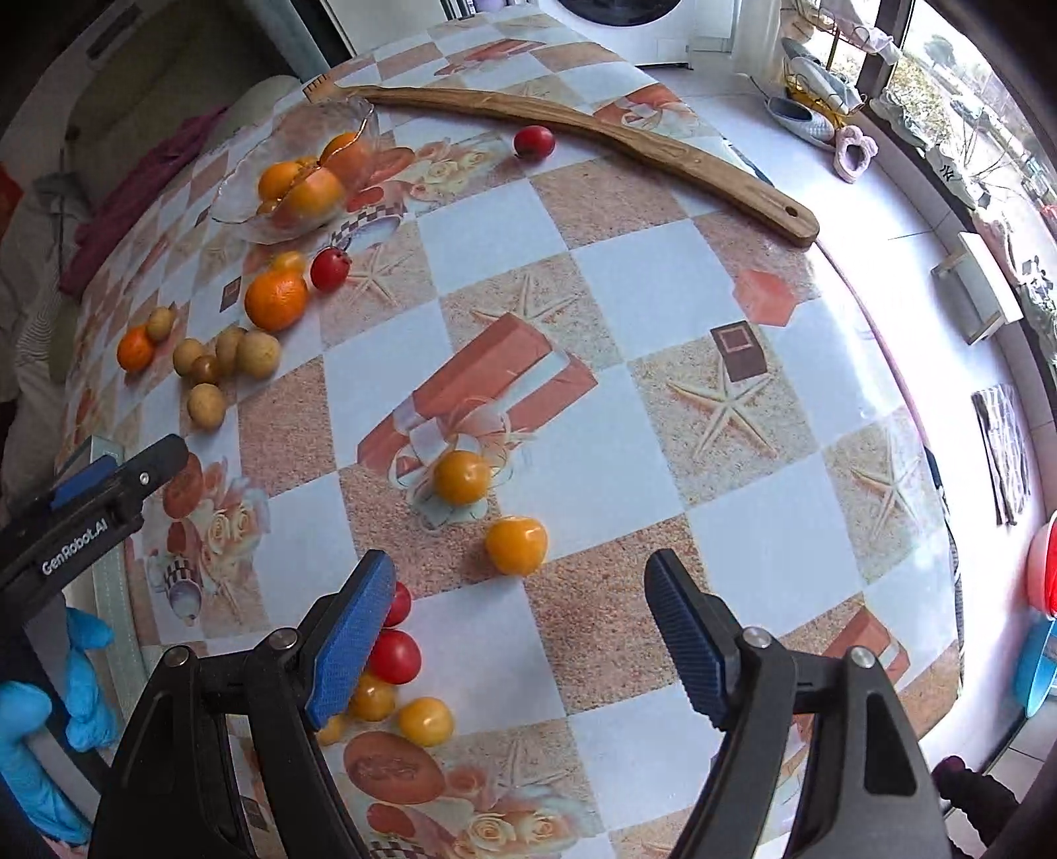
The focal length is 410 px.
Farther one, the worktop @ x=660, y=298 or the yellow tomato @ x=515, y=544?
The more distant is the worktop.

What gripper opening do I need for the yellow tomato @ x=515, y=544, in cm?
Best guess: 2.2 centimeters.

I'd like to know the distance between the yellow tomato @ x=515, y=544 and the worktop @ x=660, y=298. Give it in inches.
It comes to 4.7 inches.

